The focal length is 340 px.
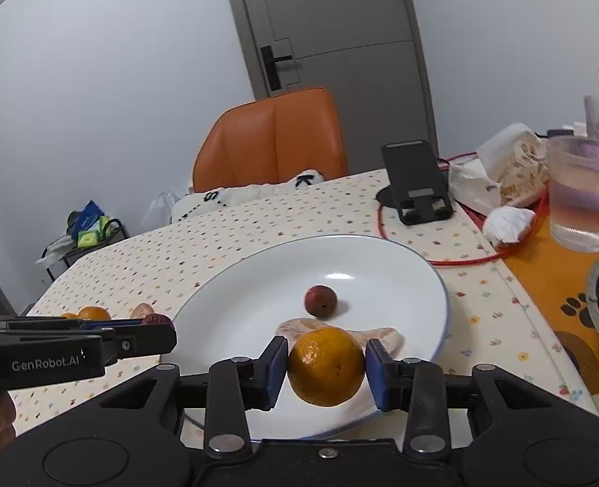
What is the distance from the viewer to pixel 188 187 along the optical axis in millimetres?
1835

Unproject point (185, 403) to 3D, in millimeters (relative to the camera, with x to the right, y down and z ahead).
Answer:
(-34, 45, 87)

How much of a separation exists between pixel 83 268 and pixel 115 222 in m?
1.483

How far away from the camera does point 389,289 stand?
260 mm

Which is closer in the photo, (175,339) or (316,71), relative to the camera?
(175,339)

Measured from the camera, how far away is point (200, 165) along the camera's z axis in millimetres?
940

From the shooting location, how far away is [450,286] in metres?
0.263

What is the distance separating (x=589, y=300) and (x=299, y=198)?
0.448m

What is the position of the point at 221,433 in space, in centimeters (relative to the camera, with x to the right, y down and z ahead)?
(-1.6, 3.7, 5.9)

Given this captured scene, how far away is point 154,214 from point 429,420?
1.772 metres

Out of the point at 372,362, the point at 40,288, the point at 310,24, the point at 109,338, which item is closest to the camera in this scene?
the point at 372,362

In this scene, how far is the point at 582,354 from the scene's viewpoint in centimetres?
16.2

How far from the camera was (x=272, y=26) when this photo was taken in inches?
57.62

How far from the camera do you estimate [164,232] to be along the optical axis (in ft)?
1.944

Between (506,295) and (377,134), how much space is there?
1634 millimetres

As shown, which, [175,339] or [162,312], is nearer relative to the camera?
[175,339]

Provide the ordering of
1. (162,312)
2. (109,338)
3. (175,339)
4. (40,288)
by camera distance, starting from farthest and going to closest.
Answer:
(40,288) > (162,312) > (175,339) > (109,338)

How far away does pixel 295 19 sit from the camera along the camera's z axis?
1.447m

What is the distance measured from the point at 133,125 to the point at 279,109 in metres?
1.232

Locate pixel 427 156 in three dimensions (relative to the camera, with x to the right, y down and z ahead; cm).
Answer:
(15.8, -11.2, 40.1)

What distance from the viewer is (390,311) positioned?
245 mm

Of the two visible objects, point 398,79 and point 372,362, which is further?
point 398,79

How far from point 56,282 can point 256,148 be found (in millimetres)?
608
